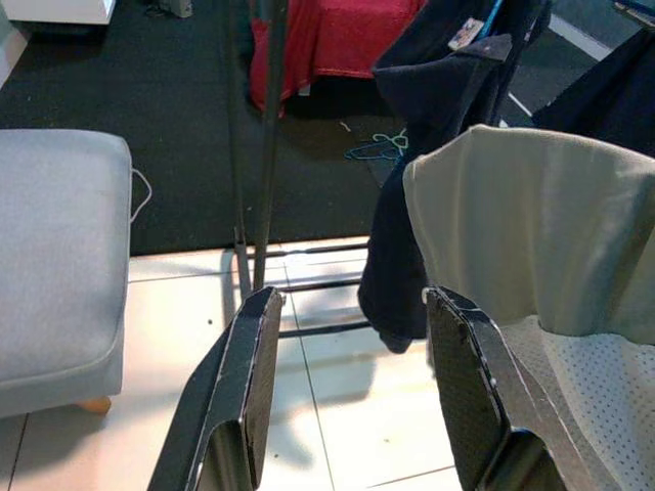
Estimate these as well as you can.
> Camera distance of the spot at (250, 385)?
about 7.3 centimetres
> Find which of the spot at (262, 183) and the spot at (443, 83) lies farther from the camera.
the spot at (262, 183)
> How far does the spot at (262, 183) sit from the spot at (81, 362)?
about 33.4 centimetres
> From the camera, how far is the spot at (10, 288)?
about 56.0 centimetres
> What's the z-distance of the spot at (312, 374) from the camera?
about 92.2 centimetres
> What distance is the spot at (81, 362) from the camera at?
about 53.4 centimetres
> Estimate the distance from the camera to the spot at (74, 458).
about 74.3 centimetres
